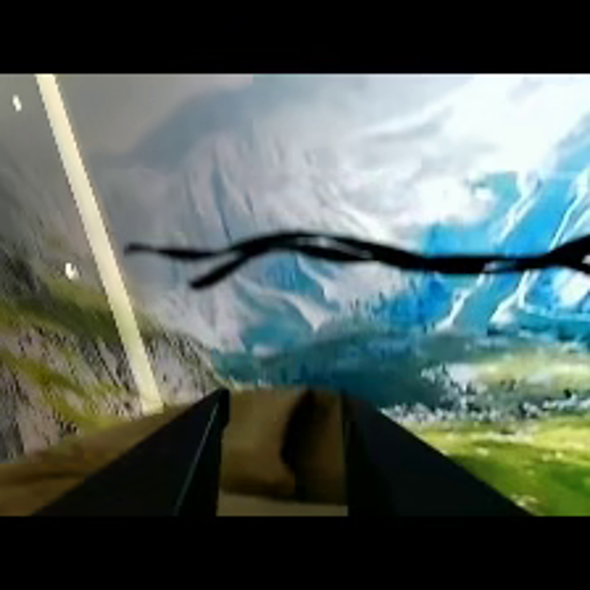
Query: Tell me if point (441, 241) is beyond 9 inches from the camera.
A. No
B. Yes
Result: B
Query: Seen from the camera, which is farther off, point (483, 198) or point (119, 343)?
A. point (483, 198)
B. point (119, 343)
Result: B
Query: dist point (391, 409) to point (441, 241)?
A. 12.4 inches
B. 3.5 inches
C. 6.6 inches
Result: B
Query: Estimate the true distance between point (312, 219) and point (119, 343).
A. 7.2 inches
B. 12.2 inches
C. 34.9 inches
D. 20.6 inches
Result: A
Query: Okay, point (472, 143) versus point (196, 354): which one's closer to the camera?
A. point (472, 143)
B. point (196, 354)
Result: A
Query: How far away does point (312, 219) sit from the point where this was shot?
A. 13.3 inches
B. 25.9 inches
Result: A
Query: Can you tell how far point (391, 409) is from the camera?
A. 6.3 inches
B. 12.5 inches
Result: B
